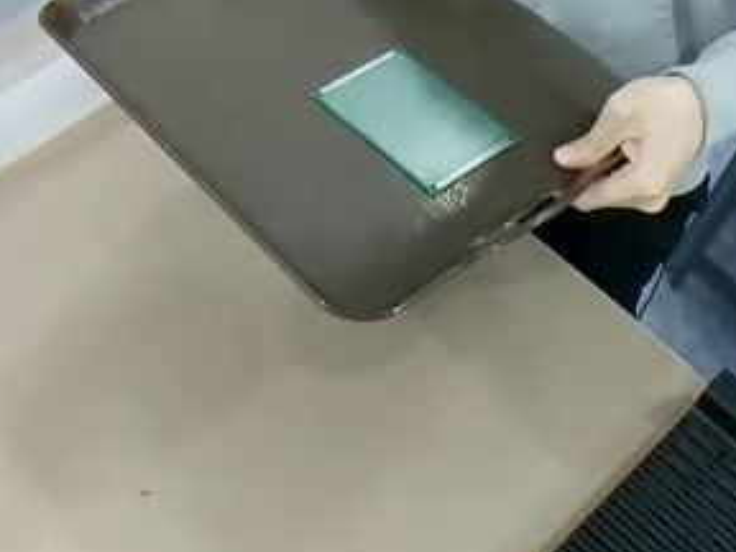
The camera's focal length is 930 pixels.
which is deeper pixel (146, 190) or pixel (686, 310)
pixel (686, 310)
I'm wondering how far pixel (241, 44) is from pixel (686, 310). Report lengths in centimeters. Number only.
136.8
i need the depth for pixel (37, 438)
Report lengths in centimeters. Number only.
74.6
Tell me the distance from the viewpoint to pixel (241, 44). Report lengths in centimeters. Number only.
68.5
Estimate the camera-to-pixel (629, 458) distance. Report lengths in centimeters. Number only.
71.2
